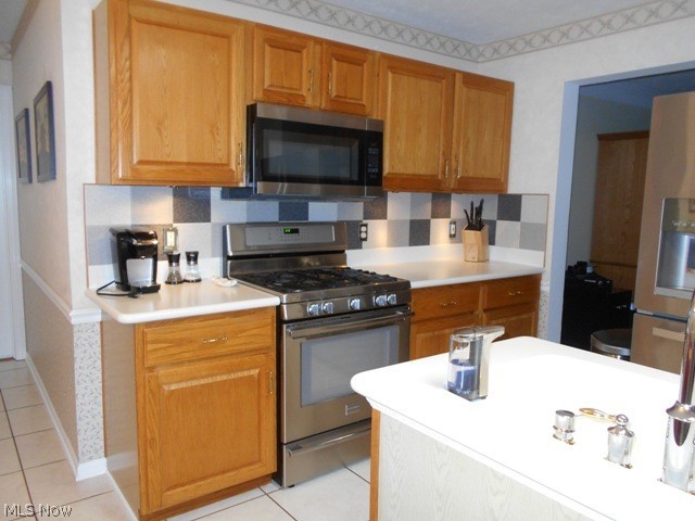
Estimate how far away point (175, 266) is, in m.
2.527
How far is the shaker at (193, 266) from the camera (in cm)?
263.4
